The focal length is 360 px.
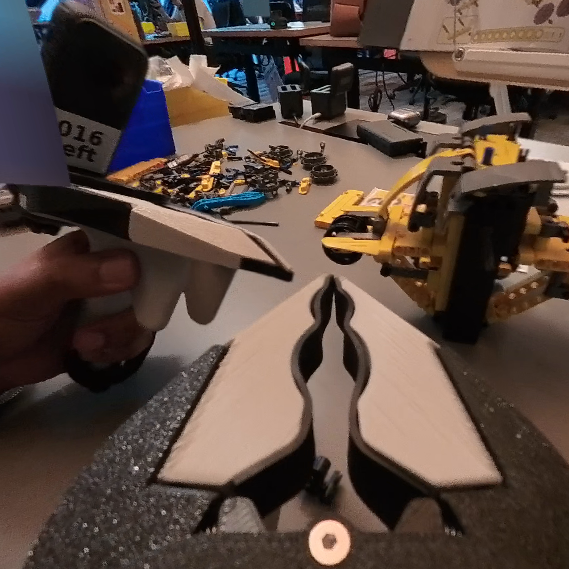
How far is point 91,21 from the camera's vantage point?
8.15 inches

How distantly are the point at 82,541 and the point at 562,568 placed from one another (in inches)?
2.85

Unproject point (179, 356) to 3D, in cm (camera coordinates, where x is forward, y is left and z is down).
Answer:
(27.1, 7.2, 5.5)

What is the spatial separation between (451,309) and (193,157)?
0.495m

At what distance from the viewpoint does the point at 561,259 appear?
18.2 centimetres

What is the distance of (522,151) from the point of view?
0.187m

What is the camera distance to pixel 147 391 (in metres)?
0.250

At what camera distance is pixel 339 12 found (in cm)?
205.4

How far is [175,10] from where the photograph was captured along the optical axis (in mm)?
4413

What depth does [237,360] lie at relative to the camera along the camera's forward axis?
93 mm

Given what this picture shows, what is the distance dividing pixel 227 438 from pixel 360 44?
0.535 meters

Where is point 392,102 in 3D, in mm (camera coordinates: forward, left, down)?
(4048, -1242, -1993)

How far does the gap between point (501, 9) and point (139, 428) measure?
45.5cm

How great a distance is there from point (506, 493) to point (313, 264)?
0.296m

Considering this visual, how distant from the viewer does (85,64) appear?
21.6 centimetres

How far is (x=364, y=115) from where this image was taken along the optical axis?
2.530 feet

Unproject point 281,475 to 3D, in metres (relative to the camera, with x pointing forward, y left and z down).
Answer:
(0.066, 0.000, 0.037)
